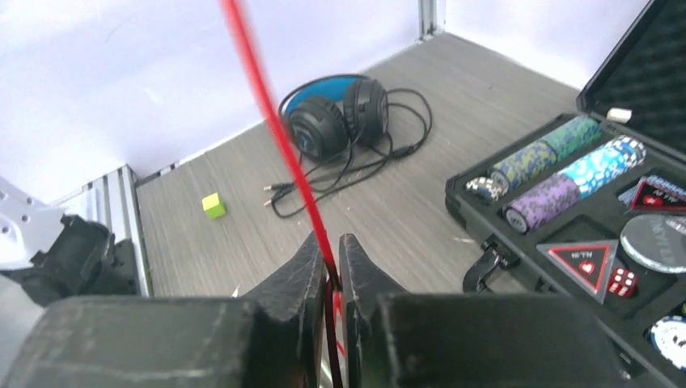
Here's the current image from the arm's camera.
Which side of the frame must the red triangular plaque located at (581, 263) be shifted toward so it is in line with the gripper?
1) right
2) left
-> 2
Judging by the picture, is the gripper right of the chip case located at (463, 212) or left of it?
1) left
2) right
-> 1
